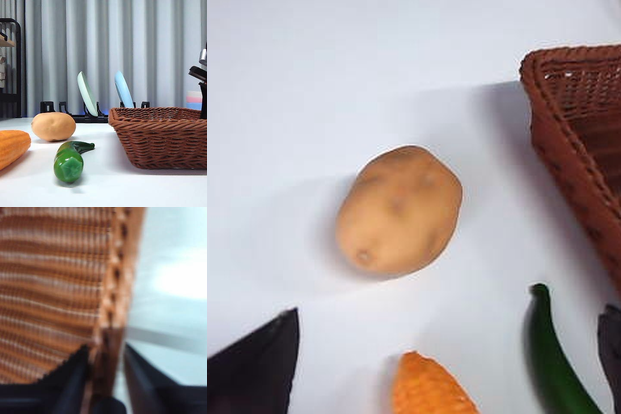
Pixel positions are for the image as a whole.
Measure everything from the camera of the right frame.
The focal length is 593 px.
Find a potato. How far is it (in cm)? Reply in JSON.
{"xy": [397, 212], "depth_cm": 32.0}
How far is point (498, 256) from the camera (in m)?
0.409
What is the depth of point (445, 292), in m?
0.380
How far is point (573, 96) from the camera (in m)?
0.482
